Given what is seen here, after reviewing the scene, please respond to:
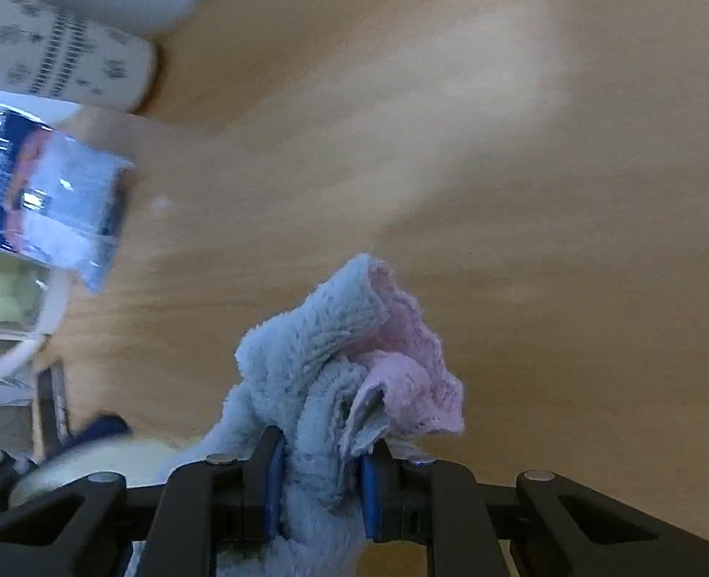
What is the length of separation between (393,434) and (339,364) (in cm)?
2.0

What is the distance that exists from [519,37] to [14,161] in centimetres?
38.1

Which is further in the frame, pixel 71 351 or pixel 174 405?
pixel 71 351

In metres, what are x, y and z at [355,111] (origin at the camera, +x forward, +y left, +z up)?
(0.240, -0.001, 0.083)

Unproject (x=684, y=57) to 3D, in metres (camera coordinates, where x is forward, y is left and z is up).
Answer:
(0.142, -0.112, 0.079)

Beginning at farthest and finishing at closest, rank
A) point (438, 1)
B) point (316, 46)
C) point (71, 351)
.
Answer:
1. point (71, 351)
2. point (316, 46)
3. point (438, 1)

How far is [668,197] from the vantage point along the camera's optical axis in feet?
0.481

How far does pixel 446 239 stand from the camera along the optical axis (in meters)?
0.202

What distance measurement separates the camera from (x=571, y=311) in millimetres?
167

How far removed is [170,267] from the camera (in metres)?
0.341

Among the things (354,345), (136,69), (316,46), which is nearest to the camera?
(354,345)

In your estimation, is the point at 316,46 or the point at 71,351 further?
the point at 71,351

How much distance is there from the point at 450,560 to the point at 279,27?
0.301 metres

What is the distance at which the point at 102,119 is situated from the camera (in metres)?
0.465

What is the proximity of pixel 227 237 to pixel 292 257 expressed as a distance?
0.060 m

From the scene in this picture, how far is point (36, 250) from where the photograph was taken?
1.303 feet

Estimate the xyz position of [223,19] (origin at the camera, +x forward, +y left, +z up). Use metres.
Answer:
(0.334, 0.089, 0.191)

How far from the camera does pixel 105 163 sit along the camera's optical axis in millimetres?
383

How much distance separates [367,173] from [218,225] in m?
0.115

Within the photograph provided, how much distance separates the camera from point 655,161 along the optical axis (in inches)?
5.91

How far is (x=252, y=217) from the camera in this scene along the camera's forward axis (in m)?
0.284

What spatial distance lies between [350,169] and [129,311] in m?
0.231

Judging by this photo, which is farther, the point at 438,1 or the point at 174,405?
the point at 174,405
